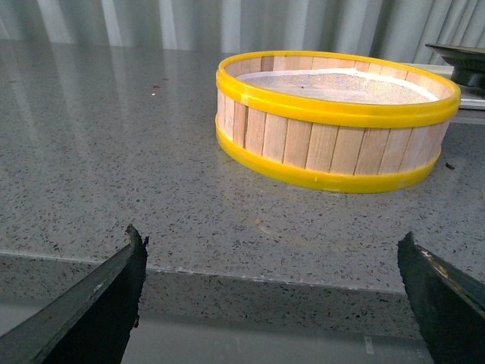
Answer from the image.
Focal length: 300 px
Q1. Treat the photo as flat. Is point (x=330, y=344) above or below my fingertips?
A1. Below

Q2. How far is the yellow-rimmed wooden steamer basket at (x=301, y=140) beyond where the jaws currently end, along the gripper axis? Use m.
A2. 0.127 m

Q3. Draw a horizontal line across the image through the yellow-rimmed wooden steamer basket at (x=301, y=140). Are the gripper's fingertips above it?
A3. No

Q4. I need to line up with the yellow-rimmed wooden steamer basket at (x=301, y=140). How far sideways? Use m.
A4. Right by 0.034 m

